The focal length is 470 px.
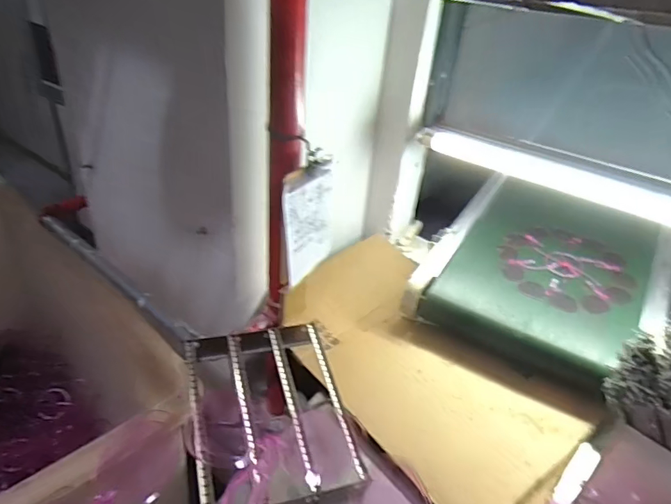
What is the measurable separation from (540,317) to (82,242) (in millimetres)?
1108

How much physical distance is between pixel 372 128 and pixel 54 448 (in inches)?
47.03

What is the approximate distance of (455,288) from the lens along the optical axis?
1027 millimetres

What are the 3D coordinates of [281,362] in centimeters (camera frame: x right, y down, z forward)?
(-9.5, 19.4, 82.6)

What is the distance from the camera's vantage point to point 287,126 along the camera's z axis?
797 millimetres

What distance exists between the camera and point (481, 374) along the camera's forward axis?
946 mm

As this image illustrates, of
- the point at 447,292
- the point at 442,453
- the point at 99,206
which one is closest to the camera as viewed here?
the point at 442,453

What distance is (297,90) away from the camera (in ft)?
2.543

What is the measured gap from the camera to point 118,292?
97.5 cm

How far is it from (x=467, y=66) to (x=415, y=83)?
76.8 centimetres

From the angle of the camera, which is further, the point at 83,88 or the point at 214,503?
the point at 83,88

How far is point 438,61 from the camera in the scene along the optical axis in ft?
3.516

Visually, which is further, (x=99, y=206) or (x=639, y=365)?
(x=99, y=206)

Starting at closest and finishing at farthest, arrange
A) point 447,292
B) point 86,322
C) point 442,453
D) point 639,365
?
point 639,365 → point 442,453 → point 447,292 → point 86,322

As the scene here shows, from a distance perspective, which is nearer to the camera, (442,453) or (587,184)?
(442,453)

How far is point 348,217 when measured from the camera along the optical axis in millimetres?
1251

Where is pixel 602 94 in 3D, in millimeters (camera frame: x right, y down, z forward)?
(860, -505, 1513)

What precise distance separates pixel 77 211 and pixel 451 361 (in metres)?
1.006

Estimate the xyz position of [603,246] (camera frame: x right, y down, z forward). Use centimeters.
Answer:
(61.8, -1.3, 108.6)

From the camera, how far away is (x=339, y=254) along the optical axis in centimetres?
125.2

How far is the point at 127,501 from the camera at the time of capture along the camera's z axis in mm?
750

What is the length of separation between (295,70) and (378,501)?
0.683 m

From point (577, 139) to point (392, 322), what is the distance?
1.043 meters
